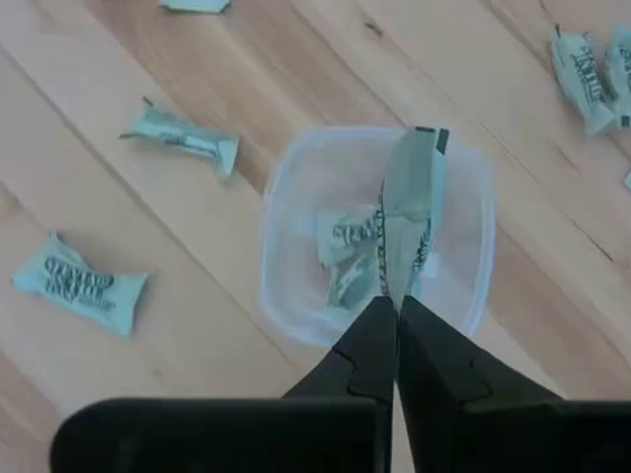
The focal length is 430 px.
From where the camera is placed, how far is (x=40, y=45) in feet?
0.742

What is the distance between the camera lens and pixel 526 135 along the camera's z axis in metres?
0.216

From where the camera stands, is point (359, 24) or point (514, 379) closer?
point (514, 379)

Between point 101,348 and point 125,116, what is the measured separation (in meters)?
0.115

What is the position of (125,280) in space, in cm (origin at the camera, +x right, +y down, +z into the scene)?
(-9.0, 2.1, 21.1)

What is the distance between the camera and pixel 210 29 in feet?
0.738

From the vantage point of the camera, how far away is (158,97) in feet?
0.730

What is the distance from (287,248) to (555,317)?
0.140m

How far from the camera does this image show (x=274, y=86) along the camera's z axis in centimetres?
22.1

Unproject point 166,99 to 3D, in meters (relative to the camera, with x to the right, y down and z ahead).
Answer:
(-0.075, -0.069, 0.222)

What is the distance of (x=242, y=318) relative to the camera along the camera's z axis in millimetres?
212

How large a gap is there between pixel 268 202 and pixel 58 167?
105 mm

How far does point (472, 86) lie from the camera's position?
0.717 feet

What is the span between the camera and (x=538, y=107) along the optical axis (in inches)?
8.53

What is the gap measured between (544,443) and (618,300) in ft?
0.717

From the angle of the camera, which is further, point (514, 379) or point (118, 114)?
point (118, 114)

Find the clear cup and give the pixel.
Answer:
(375, 237)
